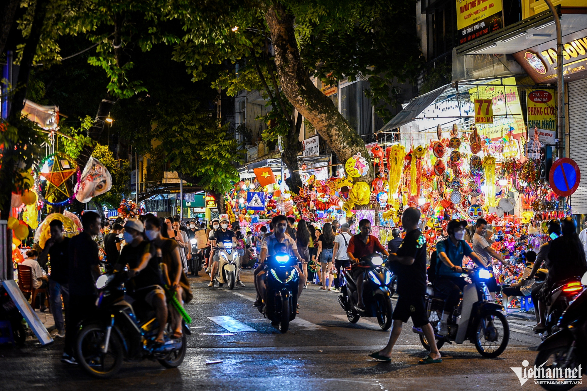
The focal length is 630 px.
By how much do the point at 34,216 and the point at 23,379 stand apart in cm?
607

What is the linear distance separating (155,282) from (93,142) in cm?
917

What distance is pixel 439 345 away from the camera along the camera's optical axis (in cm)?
834

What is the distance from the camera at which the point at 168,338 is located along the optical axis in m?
7.25

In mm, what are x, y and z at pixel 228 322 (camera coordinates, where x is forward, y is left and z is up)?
(10953, 1126, -2197)

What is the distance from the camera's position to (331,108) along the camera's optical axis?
59.6ft

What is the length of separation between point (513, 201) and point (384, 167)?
155 inches

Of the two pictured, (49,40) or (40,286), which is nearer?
(40,286)

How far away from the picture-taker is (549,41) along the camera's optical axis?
15.3 metres

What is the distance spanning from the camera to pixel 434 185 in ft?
48.4

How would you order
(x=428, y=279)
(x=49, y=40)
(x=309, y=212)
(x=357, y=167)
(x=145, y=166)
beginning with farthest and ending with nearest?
1. (x=145, y=166)
2. (x=309, y=212)
3. (x=357, y=167)
4. (x=49, y=40)
5. (x=428, y=279)

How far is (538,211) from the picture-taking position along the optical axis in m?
13.5

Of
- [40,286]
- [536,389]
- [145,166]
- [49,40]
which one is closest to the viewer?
[536,389]

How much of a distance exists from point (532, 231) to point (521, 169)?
1.53 m

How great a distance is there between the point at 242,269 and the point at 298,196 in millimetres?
5321

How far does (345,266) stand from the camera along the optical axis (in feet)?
37.2

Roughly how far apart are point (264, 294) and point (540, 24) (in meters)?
8.56

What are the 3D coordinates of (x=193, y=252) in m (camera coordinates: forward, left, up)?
(22.78, 3.60, -2.04)

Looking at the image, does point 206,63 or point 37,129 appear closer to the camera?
point 37,129

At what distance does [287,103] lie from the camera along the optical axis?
22781 mm

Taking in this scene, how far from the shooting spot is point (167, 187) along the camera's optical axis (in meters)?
46.8

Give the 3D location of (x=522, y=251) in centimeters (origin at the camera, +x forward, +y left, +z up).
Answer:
(1240, -450, -111)

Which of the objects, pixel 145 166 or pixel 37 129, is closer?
pixel 37 129
